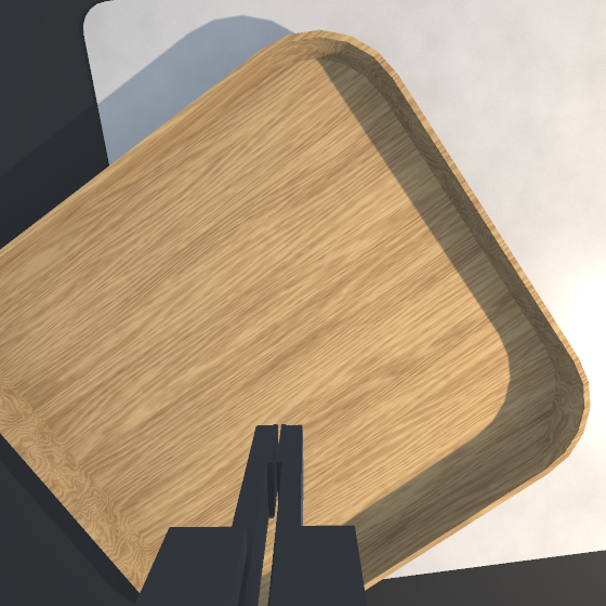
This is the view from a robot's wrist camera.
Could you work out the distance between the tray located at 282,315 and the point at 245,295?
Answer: roughly 2.7cm
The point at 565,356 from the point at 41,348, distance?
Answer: roughly 32.9cm
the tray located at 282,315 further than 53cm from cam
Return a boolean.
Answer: false
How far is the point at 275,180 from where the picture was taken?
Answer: roughly 28.7cm
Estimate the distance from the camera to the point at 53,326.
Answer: roughly 29.9cm
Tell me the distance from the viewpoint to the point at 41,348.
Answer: roughly 30.1cm
